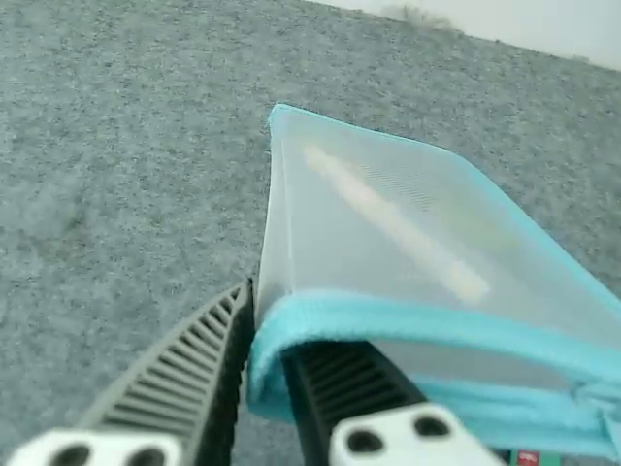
please estimate depth for pixel [54, 329]
A rough figure will do. ~201 millimetres.
Can you tell if pixel [360, 435] is closer to the camera than pixel [75, 182]? Reply YES or NO. YES.
Tell me the depth offset from pixel [117, 233] to pixel [257, 27]. A rough figure will do. ~114 millimetres.
Estimate the true distance between pixel [75, 182] and pixel [117, 233]. A rough figure will do. ~43 millimetres.
